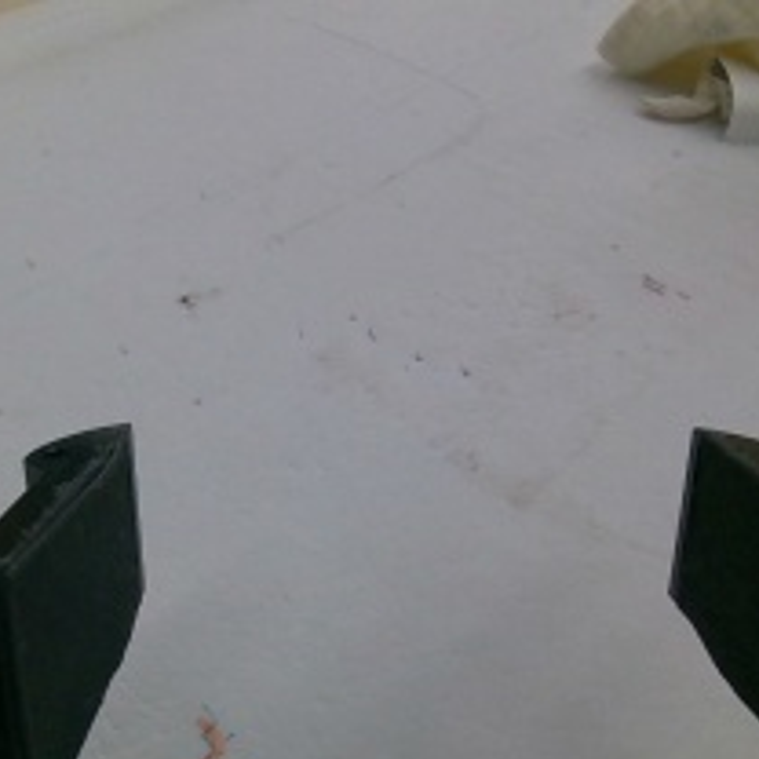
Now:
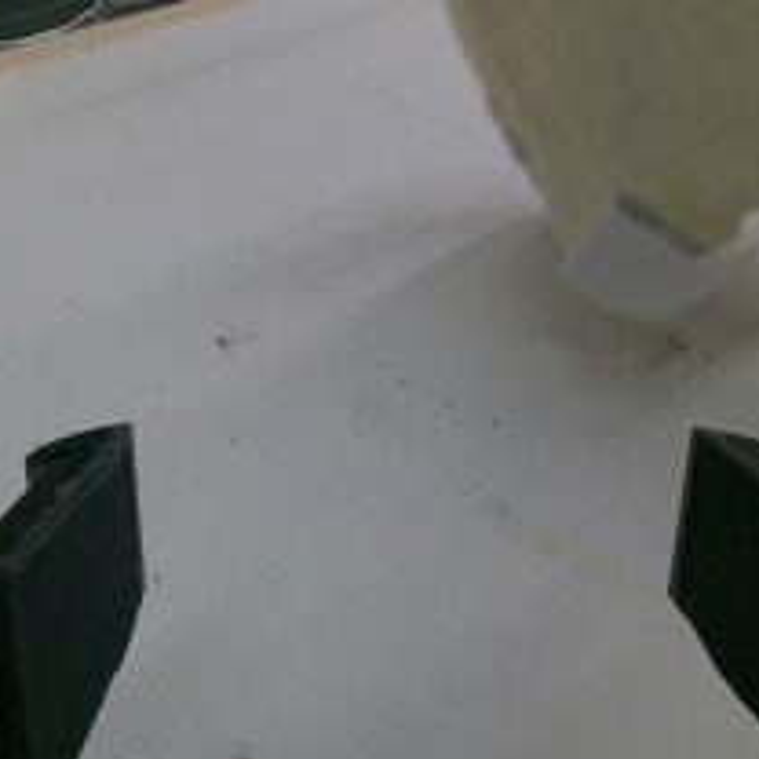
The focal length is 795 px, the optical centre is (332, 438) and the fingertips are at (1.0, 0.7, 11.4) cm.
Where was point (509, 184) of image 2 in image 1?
[482, 125]
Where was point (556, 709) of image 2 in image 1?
[528, 662]
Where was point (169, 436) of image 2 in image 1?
[133, 398]
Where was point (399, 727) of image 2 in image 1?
[367, 686]
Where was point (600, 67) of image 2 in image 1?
out of view
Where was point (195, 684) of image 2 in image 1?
[159, 650]
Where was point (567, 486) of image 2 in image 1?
[539, 435]
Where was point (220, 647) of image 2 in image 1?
[185, 612]
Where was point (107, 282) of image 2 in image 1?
[68, 243]
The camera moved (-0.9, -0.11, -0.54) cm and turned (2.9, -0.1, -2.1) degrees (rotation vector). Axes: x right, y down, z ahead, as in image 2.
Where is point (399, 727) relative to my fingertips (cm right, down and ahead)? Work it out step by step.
Match in image 1: (367, 686)
Lens distortion: small
Corrected for the turn = (367, 686) rotated by (-2.9, 0.1, 2.1) degrees = (359, 732)
Shift in x = 359 - 399 = -40 px
Pixels from centre = 359 - 332 = 27 px
Depth = (focal length * move right - pixels from centre * move ahead) / shift = (795 * (-0.9) - 27 * (-0.54)) / (-40) = (-715.5 - (-14.58)) / (-40) = -700.92 / (-40) = 17.5 cm
Right of the camera = (x - centre x) * depth / focal length = (399 - 332) * 17.5 / 795 = 1.5 cm
Down from the camera = (y - centre y) * depth / focal length = (727 - 438) * 17.5 / 795 = 6.4 cm
From the fingertips = (right, down, depth) - fingertips = (1.5, 6.4, 17.5) - (1.0, 0.7, 11.4) = (0.5, 5.7, 6.1) cm
If I closed now, would that point be between the fingertips? no
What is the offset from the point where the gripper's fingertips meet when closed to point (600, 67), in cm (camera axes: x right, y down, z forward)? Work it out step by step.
Match in image 1: out of view, so can't triangulate
Depth by eye: about 20.3 cm
Right of the camera = (x - centre x) * depth / focal length = (600 - 332) * 20.3 / 795 = 6.8 cm
Down from the camera = (y - centre y) * depth / focal length = (67 - 438) * 20.3 / 795 = -9.5 cm
From the fingertips = (right, down, depth) - fingertips = (6.8, -9.5, 20.3) - (1.0, 0.7, 11.4) = (5.8, -10.2, 8.9) cm
If I closed now, would that point be between the fingertips? no
